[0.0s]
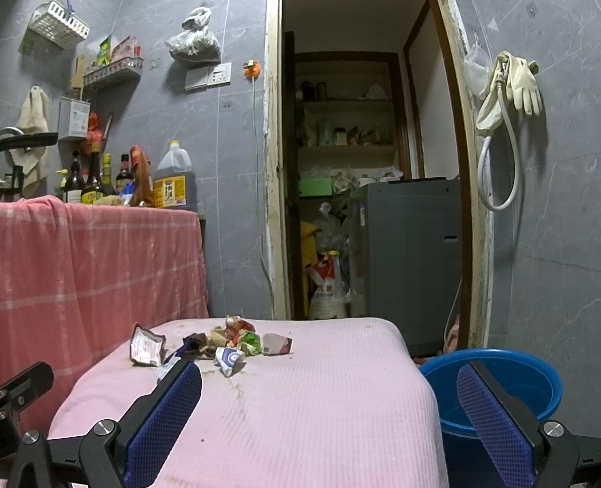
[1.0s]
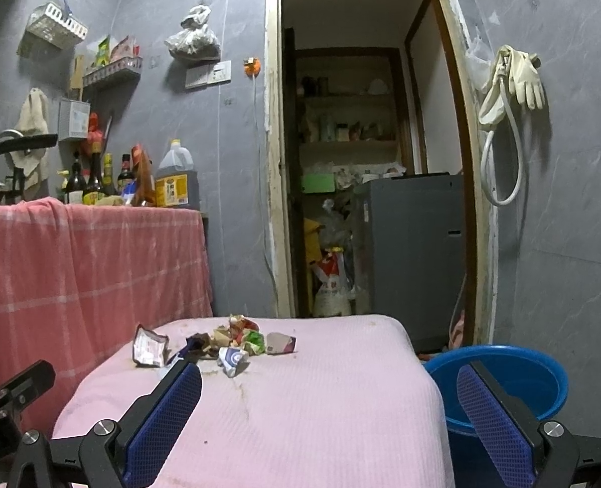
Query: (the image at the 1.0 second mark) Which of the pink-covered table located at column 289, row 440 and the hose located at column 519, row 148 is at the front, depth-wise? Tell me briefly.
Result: Should be the pink-covered table.
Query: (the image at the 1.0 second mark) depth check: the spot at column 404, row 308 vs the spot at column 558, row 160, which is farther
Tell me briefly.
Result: Looks like the spot at column 404, row 308.
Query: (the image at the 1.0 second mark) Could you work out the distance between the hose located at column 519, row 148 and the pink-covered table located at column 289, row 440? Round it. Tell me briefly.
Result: roughly 39 inches
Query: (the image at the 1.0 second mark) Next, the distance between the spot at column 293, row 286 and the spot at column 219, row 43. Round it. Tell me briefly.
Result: Close to 37 inches.
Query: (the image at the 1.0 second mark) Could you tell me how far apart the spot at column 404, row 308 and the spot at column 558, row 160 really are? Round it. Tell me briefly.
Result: Looks like 37 inches.
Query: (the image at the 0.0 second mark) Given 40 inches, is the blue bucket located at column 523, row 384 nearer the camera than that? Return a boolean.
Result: true
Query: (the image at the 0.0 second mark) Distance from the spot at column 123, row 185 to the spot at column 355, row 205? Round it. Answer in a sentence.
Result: That's roughly 44 inches.
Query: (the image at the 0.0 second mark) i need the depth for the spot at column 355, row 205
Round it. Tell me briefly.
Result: Around 62 inches.
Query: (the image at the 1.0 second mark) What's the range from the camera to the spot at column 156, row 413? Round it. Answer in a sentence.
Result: The spot at column 156, row 413 sits about 3 inches away.
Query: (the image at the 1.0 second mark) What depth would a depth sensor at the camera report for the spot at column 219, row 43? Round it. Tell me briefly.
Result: 37 inches or so.
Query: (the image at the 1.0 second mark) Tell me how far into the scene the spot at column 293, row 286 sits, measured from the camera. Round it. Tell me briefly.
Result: Approximately 42 inches.
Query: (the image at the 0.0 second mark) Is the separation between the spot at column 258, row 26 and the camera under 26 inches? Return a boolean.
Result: false
